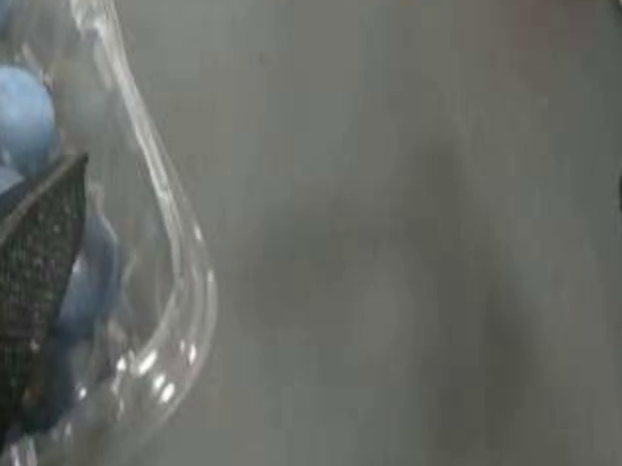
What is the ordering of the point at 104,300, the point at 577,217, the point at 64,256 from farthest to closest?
the point at 577,217 → the point at 104,300 → the point at 64,256

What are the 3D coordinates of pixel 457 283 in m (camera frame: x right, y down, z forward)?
(0.035, 0.009, 0.157)

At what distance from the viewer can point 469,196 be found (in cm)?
16.9

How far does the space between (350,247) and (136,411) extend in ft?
0.186

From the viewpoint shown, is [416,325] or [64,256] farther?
[416,325]

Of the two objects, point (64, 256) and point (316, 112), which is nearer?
point (64, 256)

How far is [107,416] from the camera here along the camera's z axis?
0.432ft

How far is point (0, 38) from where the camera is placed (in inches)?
6.65

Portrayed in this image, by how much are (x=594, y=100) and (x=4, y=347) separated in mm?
169

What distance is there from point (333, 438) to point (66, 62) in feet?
0.336

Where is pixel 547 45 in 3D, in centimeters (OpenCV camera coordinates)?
(7.4, -4.4, 19.9)

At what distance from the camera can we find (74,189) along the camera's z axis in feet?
0.372

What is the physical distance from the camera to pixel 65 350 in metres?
0.134

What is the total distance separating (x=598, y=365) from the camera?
0.501 feet

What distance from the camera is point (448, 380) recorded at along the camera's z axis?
14.6cm

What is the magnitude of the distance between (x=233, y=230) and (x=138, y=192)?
2.4 centimetres

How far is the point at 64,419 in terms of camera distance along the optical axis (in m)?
0.130

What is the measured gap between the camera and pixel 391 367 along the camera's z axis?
0.145m

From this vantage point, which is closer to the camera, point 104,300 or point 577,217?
point 104,300

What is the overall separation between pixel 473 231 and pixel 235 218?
0.060 meters

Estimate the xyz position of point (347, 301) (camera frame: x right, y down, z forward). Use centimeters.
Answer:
(0.8, 1.2, 15.1)

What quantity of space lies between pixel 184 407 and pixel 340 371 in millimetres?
34

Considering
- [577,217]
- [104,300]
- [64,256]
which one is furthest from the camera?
[577,217]
